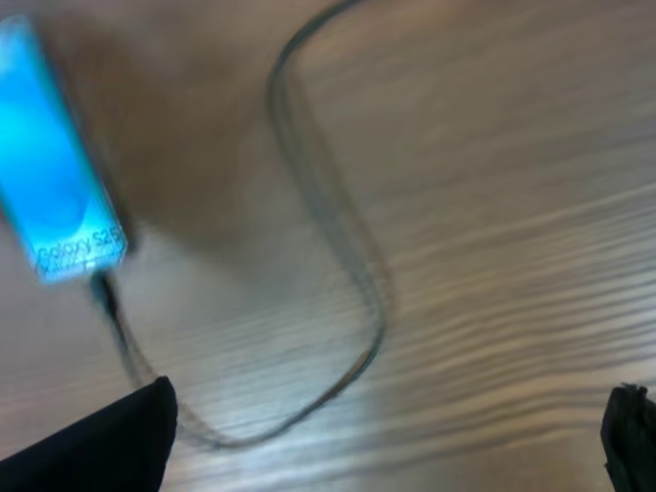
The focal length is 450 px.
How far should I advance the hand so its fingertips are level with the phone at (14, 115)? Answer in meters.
0.199 meters

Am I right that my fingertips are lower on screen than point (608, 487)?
no

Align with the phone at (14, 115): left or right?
left

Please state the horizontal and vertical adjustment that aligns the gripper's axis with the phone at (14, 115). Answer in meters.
0.227 meters to the left, 0.032 meters up

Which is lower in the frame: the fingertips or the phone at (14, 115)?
the fingertips

